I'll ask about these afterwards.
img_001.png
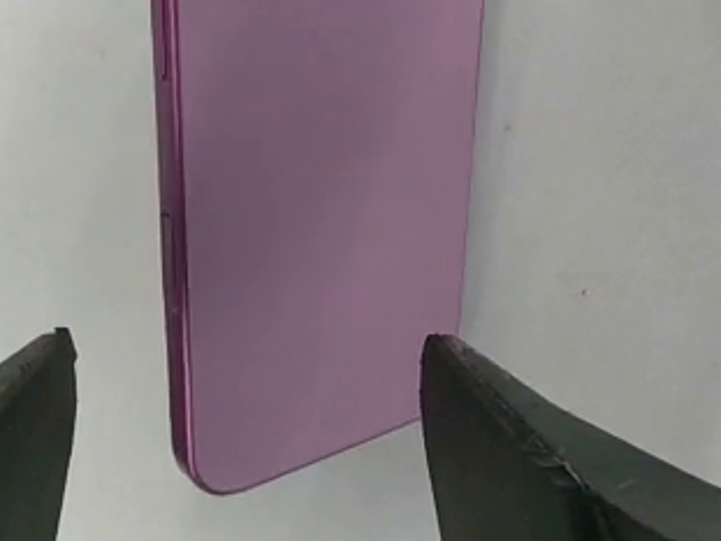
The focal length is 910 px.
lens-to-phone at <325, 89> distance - 161 mm
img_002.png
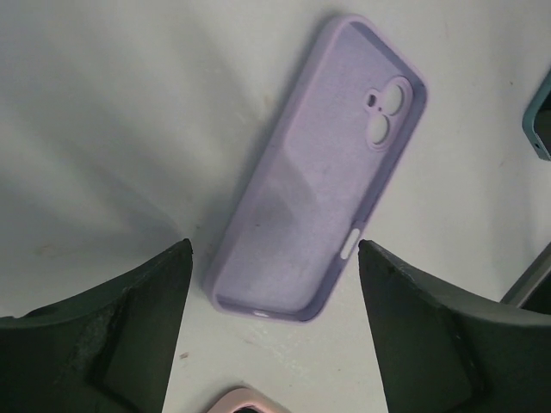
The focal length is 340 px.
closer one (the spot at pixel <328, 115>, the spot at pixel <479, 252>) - the spot at pixel <328, 115>
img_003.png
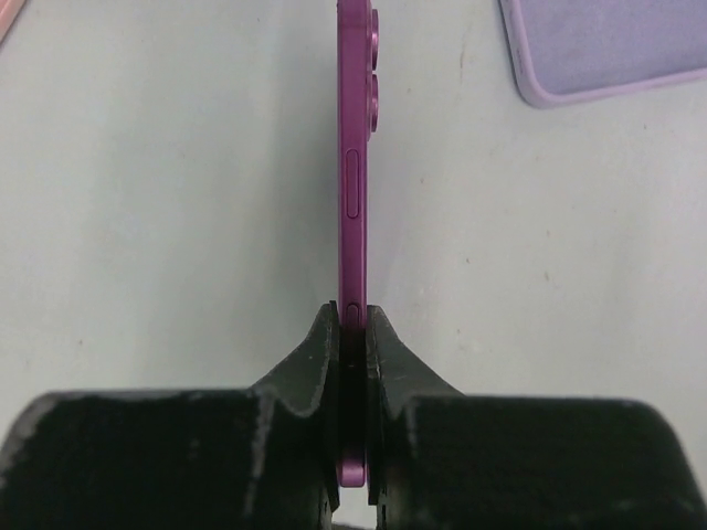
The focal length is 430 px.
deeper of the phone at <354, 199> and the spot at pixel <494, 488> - the phone at <354, 199>
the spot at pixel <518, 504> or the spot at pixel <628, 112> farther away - the spot at pixel <628, 112>
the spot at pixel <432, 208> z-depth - 199 mm
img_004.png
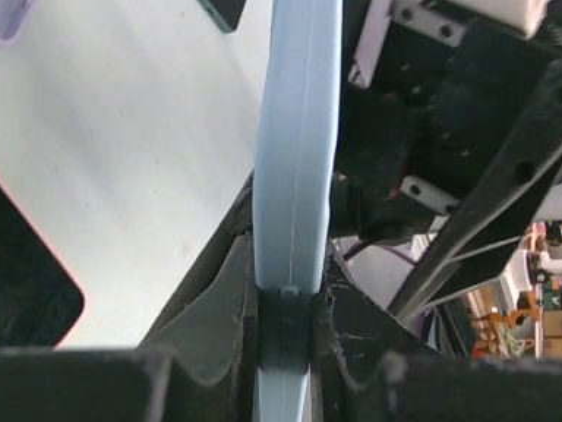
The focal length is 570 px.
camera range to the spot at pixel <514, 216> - 238 mm
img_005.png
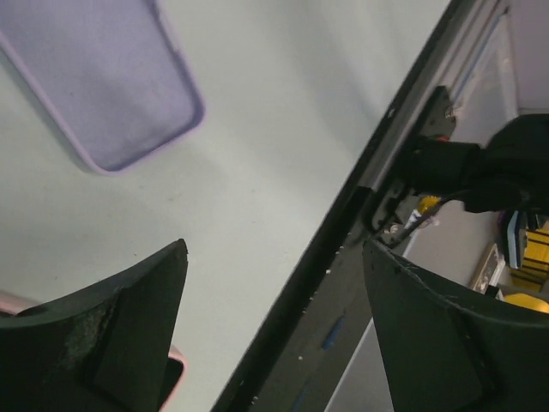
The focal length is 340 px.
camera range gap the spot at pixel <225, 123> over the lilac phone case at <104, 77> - 52 mm
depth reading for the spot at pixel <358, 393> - 428 mm
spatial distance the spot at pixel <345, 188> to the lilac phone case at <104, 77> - 229 mm
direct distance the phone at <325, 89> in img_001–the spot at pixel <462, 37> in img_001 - 38 mm
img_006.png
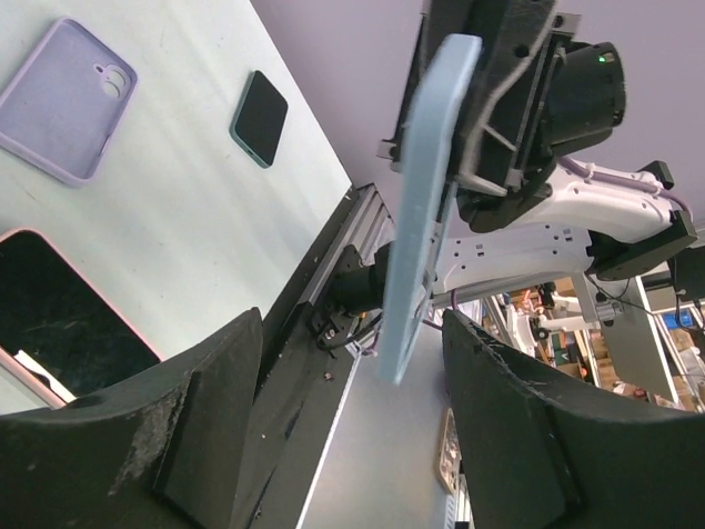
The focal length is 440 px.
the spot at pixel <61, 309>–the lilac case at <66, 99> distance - 179 mm
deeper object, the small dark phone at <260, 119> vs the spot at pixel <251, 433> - the small dark phone at <260, 119>
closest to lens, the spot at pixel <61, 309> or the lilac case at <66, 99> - the spot at pixel <61, 309>
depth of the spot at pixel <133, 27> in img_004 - 439 mm
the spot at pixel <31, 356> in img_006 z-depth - 279 mm
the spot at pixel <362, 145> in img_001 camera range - 171 mm
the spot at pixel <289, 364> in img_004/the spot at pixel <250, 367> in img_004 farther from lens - the spot at pixel <289, 364> in img_004
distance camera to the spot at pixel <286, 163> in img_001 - 159 mm
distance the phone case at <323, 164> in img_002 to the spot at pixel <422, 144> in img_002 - 76 mm
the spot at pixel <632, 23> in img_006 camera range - 593 mm
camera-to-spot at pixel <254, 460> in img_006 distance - 418 mm
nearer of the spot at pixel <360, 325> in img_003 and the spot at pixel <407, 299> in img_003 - the spot at pixel <360, 325> in img_003
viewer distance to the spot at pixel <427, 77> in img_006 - 133 mm
